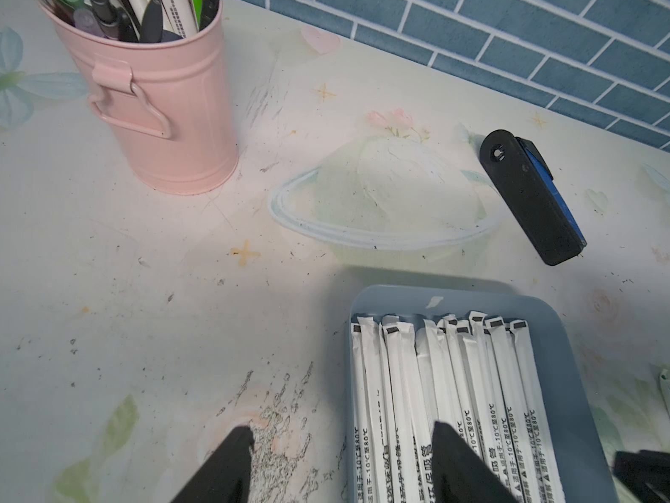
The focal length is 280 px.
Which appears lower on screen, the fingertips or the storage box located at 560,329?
the fingertips
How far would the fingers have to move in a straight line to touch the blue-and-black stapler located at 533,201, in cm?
32.9 centimetres
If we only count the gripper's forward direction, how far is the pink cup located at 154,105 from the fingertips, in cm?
13.4 centimetres
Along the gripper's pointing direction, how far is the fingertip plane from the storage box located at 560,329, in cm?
12.8 centimetres
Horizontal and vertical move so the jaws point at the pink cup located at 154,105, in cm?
11.3 centimetres to the left / 9.2 centimetres up
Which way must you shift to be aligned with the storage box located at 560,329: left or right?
right
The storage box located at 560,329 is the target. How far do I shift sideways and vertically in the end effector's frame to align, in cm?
18.4 centimetres to the right / 6.4 centimetres down
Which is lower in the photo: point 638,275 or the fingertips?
the fingertips
